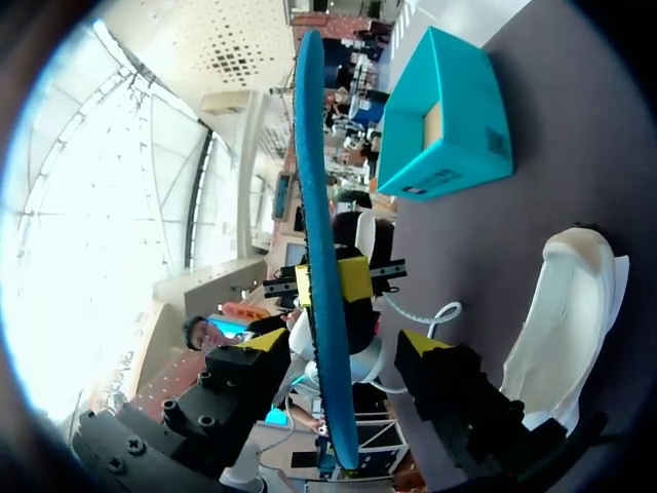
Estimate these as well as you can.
What's farther from the viewpoint: the surface at (498, 348) or the surface at (261, 76)?
=> the surface at (261, 76)
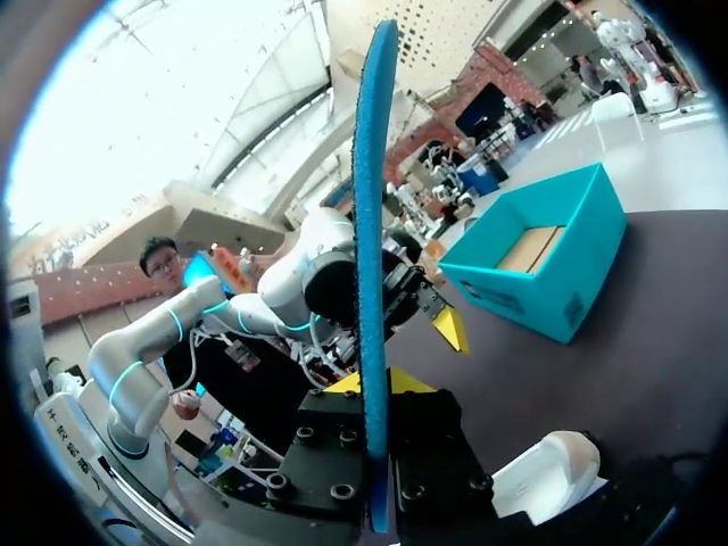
What's farther from the viewpoint: the surface at (256, 93) or the surface at (367, 178)?
=> the surface at (256, 93)
